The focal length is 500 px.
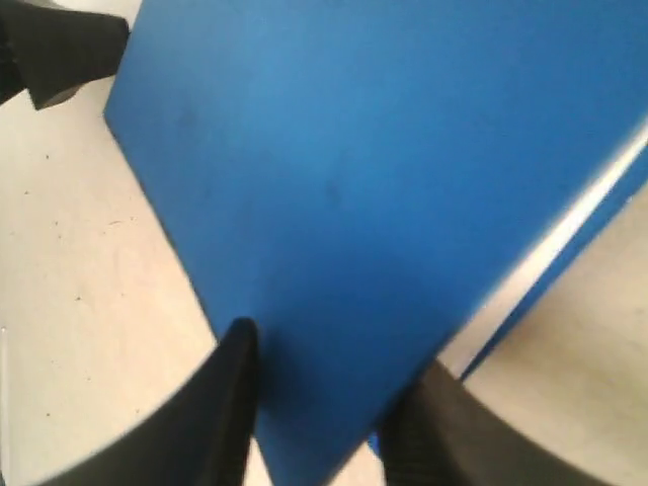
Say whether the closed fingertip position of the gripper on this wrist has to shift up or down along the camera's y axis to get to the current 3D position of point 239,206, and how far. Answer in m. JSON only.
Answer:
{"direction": "up", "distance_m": 0.036}

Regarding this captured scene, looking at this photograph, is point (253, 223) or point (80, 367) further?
point (80, 367)

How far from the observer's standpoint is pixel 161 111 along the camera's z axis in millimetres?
161

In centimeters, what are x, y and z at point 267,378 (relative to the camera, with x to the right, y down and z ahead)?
(-1.2, 3.4, 10.9)

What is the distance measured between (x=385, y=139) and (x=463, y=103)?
1.6 cm

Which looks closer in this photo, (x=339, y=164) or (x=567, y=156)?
(x=567, y=156)

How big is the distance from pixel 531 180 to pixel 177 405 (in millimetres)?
64

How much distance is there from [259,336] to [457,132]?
0.063m

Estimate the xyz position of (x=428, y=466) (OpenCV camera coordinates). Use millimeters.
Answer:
(14, 33, 68)

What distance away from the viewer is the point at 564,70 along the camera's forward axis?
0.070m

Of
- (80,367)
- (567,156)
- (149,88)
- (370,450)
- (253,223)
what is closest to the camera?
(567,156)

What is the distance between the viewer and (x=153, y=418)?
7.6 centimetres

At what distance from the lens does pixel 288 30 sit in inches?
4.53

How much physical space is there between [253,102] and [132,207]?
0.150m

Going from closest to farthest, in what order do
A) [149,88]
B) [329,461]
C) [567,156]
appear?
[567,156] → [329,461] → [149,88]

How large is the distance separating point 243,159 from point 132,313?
153 millimetres

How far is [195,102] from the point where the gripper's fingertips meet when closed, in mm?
79

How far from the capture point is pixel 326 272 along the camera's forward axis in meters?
0.100

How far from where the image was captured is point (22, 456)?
0.347 m

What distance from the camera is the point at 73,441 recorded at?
28.5 centimetres

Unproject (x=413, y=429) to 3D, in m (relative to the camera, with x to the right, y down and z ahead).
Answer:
(0.014, 0.032, 0.078)

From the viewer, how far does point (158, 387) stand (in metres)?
0.222

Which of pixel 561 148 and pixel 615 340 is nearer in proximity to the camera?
pixel 561 148

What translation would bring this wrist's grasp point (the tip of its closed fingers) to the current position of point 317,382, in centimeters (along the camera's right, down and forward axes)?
(0.0, 0.0, -2.2)

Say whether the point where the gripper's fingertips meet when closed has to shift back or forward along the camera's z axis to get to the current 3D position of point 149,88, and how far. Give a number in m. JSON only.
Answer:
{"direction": "forward", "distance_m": 0.048}

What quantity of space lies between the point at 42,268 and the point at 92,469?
317 millimetres

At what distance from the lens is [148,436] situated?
0.230 ft
